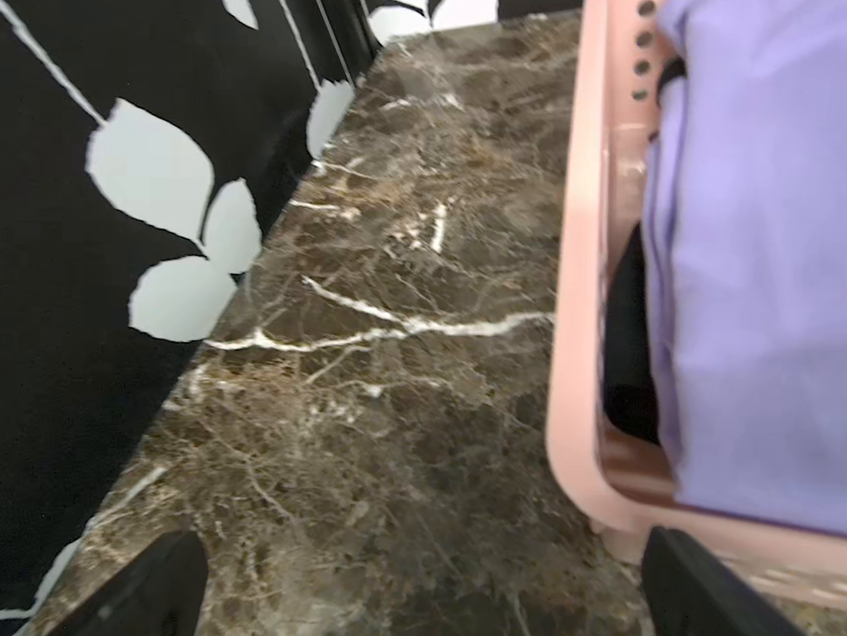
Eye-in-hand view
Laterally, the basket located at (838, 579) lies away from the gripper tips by 0.079m right.
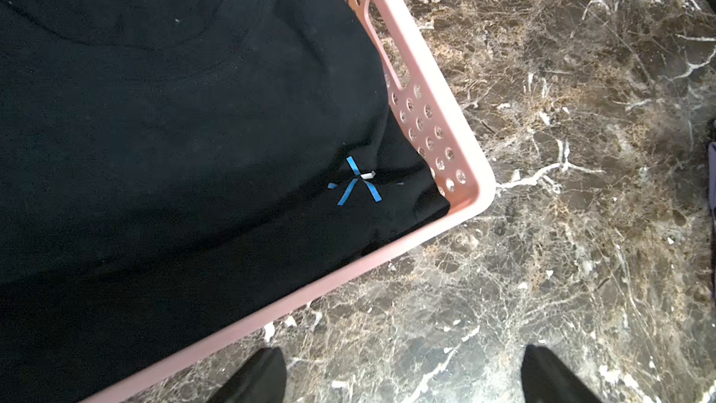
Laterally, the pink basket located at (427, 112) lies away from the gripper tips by 0.015m right.
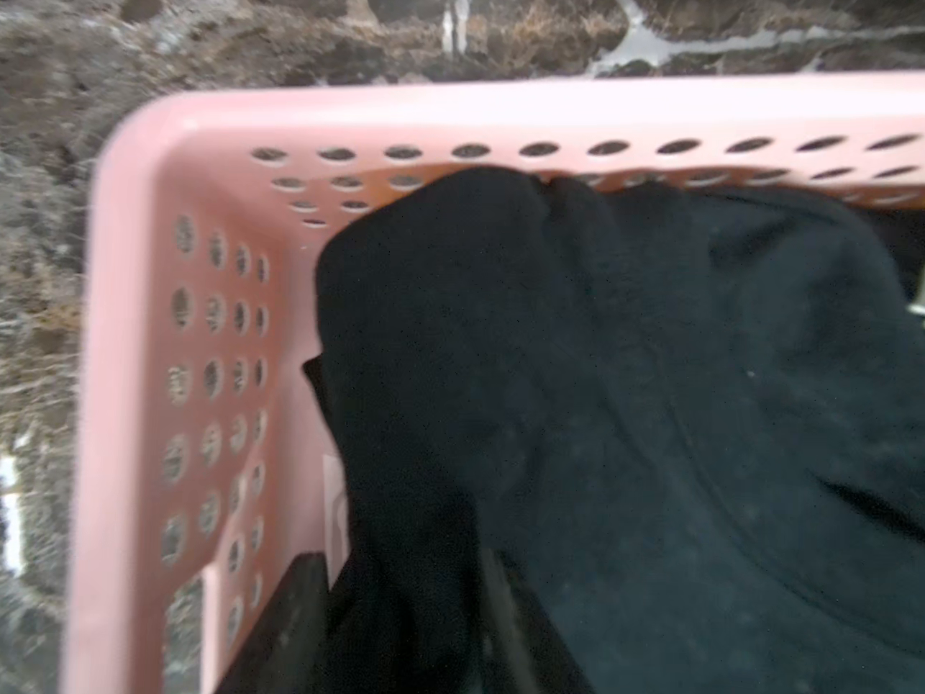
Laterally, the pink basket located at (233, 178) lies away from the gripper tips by 0.039m left.
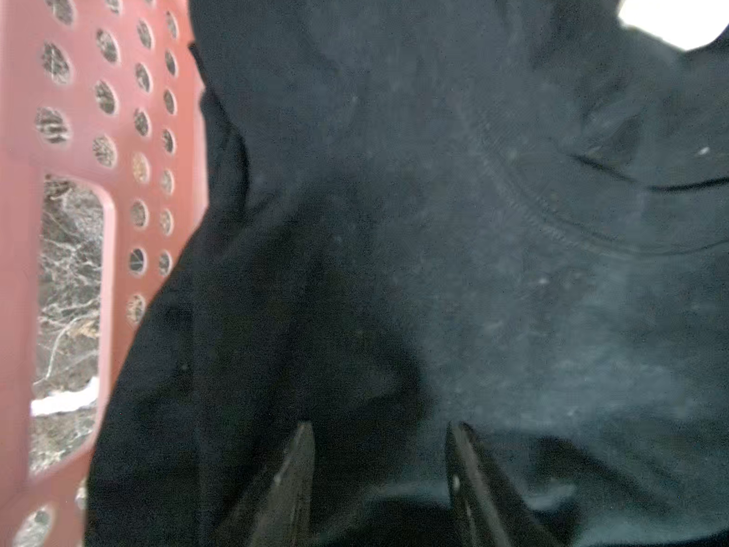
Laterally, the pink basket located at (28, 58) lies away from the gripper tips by 0.083m left.
